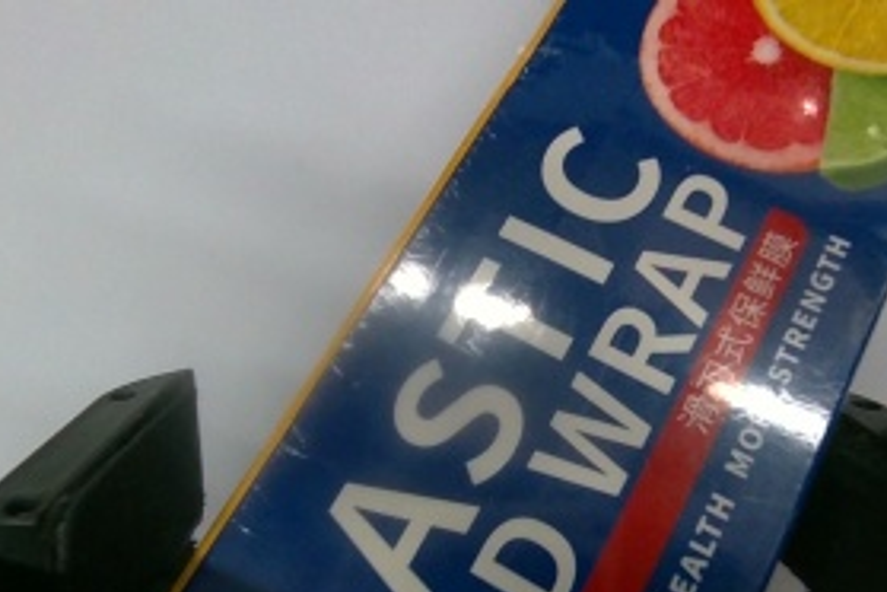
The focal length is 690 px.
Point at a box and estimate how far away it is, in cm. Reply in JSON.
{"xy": [472, 580], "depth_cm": 7.2}
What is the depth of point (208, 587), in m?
0.07
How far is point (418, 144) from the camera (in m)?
0.15
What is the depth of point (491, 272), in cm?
8.0
